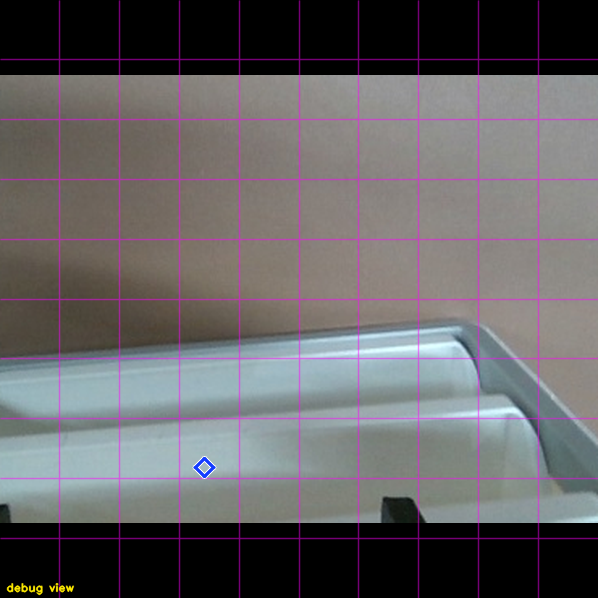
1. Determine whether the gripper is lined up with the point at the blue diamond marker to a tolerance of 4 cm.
yes
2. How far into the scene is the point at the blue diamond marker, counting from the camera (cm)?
25.0 cm
